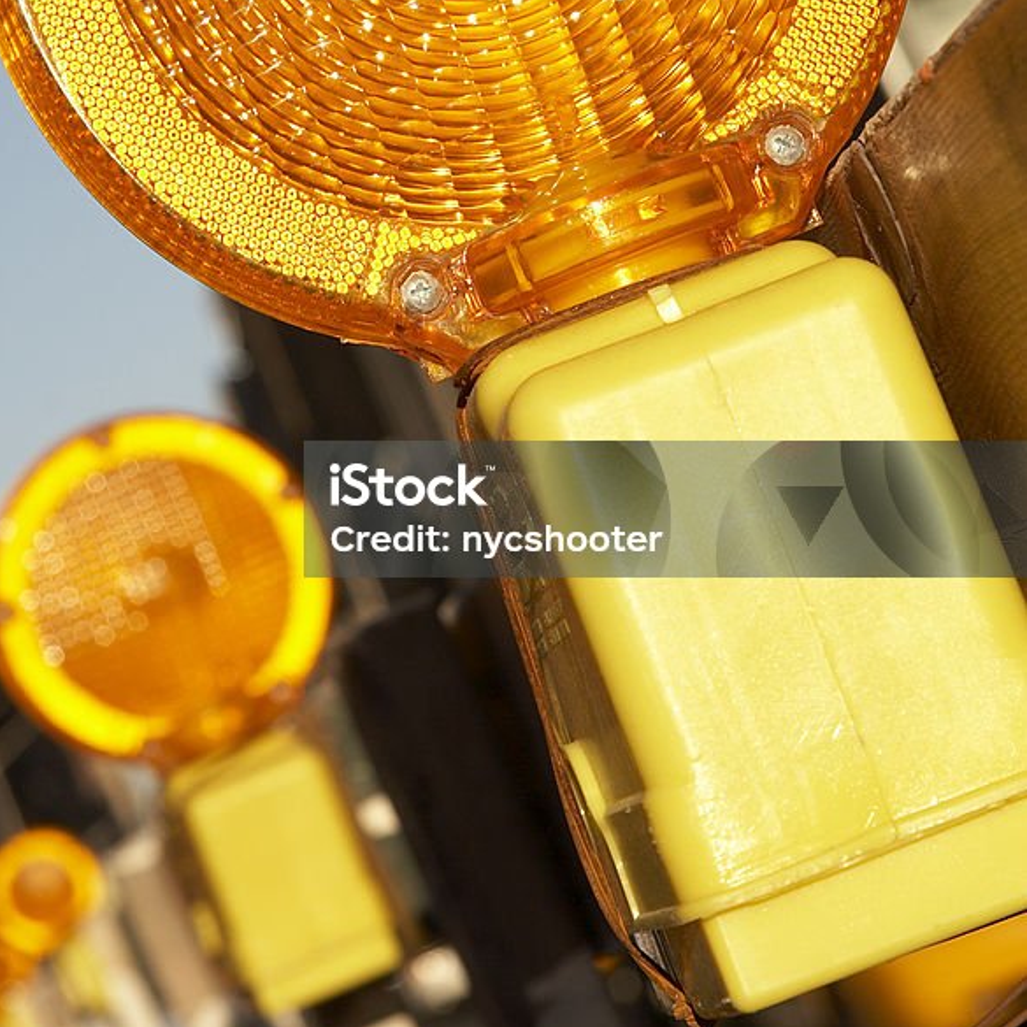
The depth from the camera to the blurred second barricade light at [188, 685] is 148.7 cm.
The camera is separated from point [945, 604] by 67.8 cm.
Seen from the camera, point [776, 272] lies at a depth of 70.8 cm.
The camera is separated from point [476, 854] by 108.5 cm.
